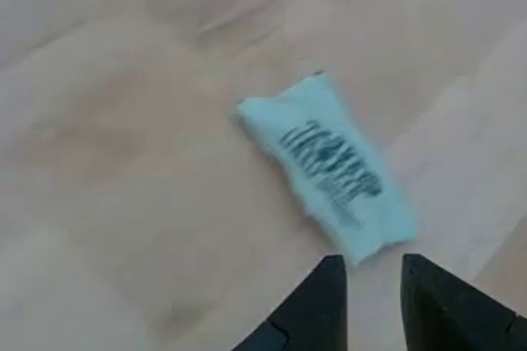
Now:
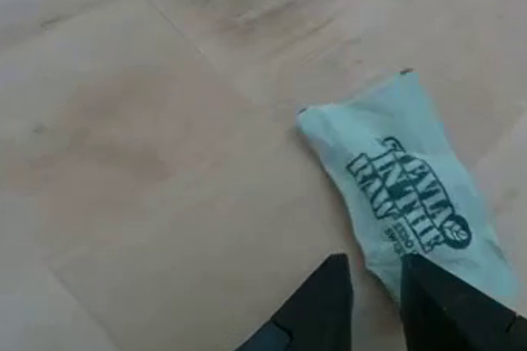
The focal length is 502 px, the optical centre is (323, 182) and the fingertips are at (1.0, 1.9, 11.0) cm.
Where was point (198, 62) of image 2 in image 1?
[165, 66]
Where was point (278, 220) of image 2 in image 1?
[225, 183]
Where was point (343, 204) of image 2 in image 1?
[280, 167]
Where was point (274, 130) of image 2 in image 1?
[222, 117]
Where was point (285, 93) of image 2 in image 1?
[232, 88]
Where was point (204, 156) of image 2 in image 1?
[167, 139]
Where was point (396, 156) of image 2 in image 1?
[318, 131]
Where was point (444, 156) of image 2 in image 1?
[351, 132]
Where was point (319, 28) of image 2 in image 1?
[267, 35]
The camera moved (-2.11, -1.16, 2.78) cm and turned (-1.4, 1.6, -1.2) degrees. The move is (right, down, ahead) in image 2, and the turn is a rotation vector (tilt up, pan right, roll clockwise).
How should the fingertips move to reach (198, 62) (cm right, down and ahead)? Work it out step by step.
Match in image 1: (165, 66)
Lens distortion: small
With the camera's turn undone = (165, 66) rotated by (1.4, -1.6, 1.2) degrees = (151, 48)
Shift in x = 151 − 198 = -47 px
Pixels from centre = 151 − 323 = -172 px
Depth = (focal length × move right − pixels from centre × move ahead) ÷ shift = (502 × (-2.11) − (-172) × 2.78) ÷ (-47) = (-1059.22 − (-478.16)) ÷ (-47) = -581.06 ÷ (-47) = 12.4 cm
Right of the camera = (x − centre x) × depth ÷ focal length = (198 − 323) × 12.4 ÷ 502 = -3.1 cm
Down from the camera = (y − centre y) × depth ÷ focal length = (62 − 182) × 12.4 ÷ 502 = -3.0 cm
From the fingertips = (right, down, depth) − fingertips = (-3.1, -3.0, 12.4) − (1.0, 1.9, 11.0) = (-4.1, -4.9, 1.4) cm
If I closed now, would that point be between the fingertips? no
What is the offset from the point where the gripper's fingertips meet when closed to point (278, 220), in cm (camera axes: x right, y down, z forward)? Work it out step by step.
Match in image 1: (225, 183)
Lens distortion: small
With the camera's turn undone = (225, 183) rotated by (1.4, -1.6, 1.2) degrees = (210, 168)
Shift in x = 210 − 278 = -68 px
Pixels from centre = 210 − 323 = -113 px
Depth = (focal length × move right − pixels from centre × move ahead) ÷ shift = (502 × (-2.11) − (-113) × 2.78) ÷ (-68) = (-1059.22 − (-314.14)) ÷ (-68) = -745.08 ÷ (-68) = 11.0 cm
Right of the camera = (x − centre x) × depth ÷ focal length = (278 − 323) × 11.0 ÷ 502 = -1.0 cm
Down from the camera = (y − centre y) × depth ÷ focal length = (220 − 182) × 11.0 ÷ 502 = 0.8 cm
From the fingertips = (right, down, depth) − fingertips = (-1.0, 0.8, 11.0) − (1.0, 1.9, 11.0) = (-2.0, -1.1, 0.0) cm
If I closed now, would that point be between the fingertips? maybe
